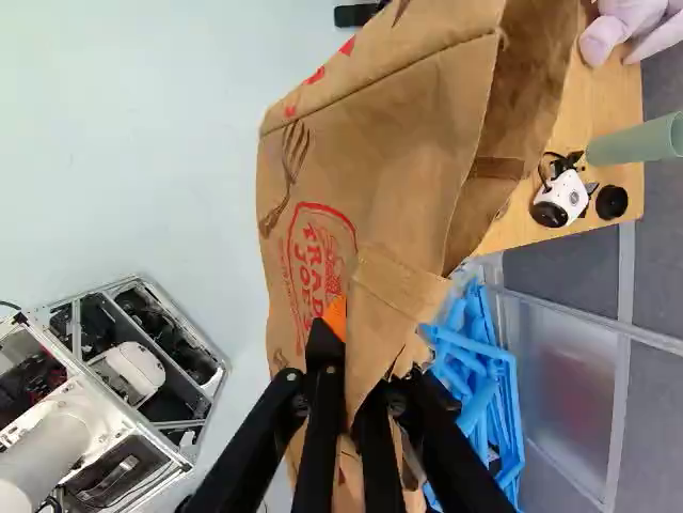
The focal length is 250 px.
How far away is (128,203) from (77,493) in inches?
37.07

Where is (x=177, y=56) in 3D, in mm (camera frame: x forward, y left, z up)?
(971, 671, 820)

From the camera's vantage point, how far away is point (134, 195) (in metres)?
1.014

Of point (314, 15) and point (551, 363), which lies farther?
point (551, 363)

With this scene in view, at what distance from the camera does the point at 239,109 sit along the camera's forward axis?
41.28 inches

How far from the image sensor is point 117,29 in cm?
91.2

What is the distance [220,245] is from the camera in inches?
43.84

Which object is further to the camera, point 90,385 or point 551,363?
point 551,363

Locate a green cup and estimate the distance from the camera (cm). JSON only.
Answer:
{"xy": [638, 143], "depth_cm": 51.2}

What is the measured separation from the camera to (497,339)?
1447mm

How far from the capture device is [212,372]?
3.576 feet

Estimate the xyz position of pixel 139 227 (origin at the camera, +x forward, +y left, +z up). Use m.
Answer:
(1.033, 0.859, 0.163)

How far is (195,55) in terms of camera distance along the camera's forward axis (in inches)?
38.75

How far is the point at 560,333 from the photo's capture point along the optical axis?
1.091 metres

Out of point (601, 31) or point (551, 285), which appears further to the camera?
point (551, 285)

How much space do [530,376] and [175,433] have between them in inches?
61.32

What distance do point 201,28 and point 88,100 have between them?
0.511m

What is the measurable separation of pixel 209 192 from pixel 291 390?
1.168 metres
